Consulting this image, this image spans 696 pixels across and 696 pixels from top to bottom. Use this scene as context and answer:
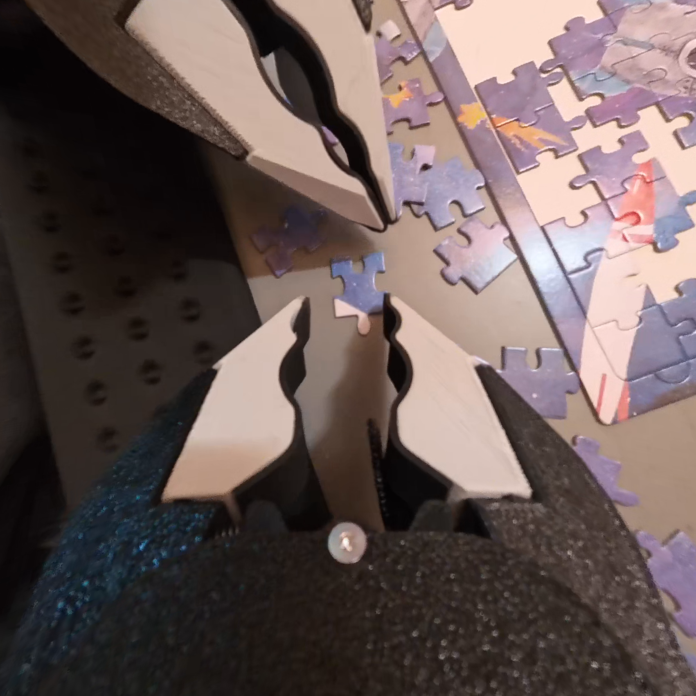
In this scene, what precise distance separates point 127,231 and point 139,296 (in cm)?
3.3

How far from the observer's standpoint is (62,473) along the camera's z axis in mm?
142

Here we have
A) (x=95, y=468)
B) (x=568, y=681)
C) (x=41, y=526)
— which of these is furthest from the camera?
(x=41, y=526)

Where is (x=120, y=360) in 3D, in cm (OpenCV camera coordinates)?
(-10.0, 0.5, 14.8)

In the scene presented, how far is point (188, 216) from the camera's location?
0.16m

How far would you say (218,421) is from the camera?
7.8 centimetres

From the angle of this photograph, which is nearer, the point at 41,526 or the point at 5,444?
the point at 5,444

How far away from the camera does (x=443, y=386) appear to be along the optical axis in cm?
8.6

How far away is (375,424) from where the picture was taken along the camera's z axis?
6.21 inches

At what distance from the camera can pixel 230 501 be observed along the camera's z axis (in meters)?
0.06

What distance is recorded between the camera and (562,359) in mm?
153

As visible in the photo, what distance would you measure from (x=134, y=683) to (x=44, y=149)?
8.62 inches

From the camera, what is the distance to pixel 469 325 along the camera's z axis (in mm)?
157

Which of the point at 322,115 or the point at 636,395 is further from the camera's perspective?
the point at 636,395

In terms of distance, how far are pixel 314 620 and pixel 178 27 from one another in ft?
0.44

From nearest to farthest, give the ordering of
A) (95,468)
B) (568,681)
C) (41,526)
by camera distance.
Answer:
1. (568,681)
2. (95,468)
3. (41,526)

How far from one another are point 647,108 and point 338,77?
16.3cm

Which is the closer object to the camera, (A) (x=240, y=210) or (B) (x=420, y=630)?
(B) (x=420, y=630)

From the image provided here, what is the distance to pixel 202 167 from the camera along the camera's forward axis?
17.3 centimetres

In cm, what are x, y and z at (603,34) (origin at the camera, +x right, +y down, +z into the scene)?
(13.2, -16.1, 15.9)

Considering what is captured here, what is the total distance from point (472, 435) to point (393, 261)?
11.0cm

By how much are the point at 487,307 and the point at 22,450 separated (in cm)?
22.3

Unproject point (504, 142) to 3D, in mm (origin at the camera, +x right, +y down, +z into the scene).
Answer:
(80, -105, 161)
